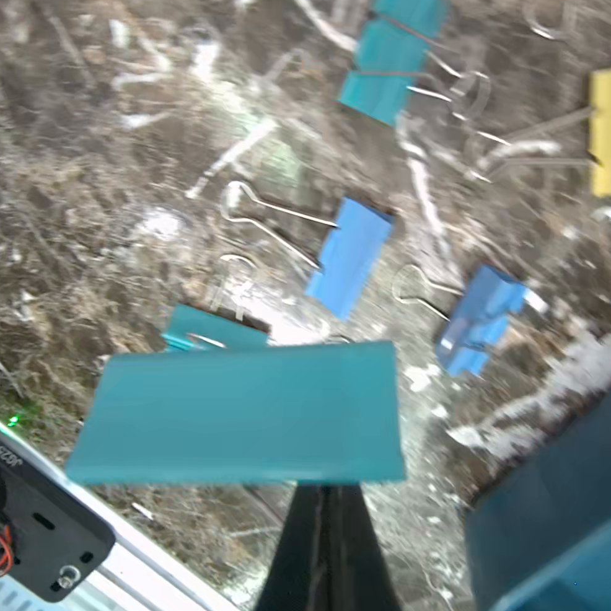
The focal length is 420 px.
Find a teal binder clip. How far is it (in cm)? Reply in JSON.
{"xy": [409, 7], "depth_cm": 16.7}
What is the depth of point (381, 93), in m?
0.181
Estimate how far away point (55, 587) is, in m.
0.257
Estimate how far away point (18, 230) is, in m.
0.216
